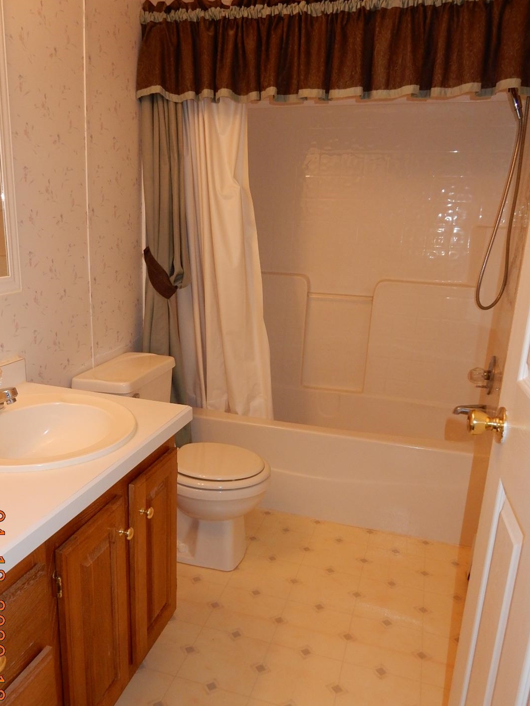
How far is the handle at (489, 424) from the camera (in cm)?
112.2
